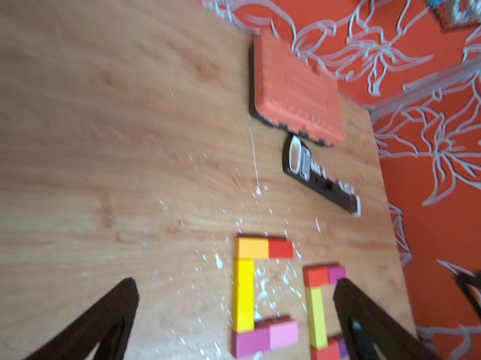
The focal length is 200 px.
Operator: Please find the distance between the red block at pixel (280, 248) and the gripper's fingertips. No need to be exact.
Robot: 0.29 m
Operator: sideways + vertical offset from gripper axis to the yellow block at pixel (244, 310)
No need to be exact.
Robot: right 0.01 m, down 0.22 m
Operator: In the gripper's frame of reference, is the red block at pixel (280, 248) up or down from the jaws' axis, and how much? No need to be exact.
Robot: down 0.19 m
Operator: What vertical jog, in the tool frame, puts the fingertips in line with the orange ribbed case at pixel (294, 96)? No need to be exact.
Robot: up 0.03 m
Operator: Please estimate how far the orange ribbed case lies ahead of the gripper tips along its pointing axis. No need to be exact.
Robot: 0.39 m
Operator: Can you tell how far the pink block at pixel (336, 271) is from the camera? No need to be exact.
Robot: 0.42 m
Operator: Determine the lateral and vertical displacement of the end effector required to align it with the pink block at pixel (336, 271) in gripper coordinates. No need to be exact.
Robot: right 0.21 m, down 0.27 m
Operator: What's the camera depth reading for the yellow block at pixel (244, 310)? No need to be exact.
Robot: 0.30 m
